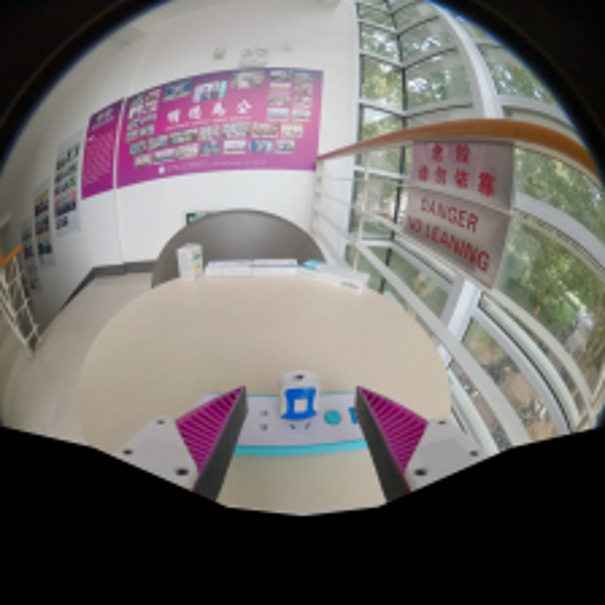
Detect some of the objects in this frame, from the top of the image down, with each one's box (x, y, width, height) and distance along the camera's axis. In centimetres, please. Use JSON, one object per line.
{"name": "danger sign", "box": [402, 143, 111, 143], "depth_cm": 42.4}
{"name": "gray chair", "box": [151, 211, 173, 75], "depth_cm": 108.5}
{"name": "small white box", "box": [176, 243, 27, 38], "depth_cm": 48.3}
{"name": "flat white box", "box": [205, 259, 49, 19], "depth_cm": 54.0}
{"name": "small white box", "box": [251, 259, 46, 16], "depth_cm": 55.4}
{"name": "flat white box", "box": [300, 265, 70, 27], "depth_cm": 52.2}
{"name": "small white box", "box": [281, 370, 38, 51], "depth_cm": 18.0}

